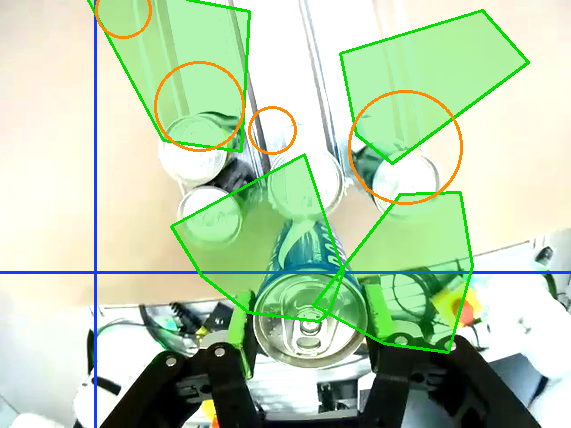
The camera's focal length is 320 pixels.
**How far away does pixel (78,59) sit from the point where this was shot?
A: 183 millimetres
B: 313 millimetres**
B

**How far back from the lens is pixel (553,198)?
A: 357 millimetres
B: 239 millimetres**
A

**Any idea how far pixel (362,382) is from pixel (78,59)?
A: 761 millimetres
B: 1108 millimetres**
A

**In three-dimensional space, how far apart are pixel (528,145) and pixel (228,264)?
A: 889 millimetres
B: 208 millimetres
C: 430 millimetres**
C

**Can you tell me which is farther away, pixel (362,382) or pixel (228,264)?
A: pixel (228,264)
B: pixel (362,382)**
B

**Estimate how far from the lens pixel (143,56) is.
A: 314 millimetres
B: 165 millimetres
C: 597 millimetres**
A

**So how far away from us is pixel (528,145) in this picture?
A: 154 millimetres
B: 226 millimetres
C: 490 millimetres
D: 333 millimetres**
D

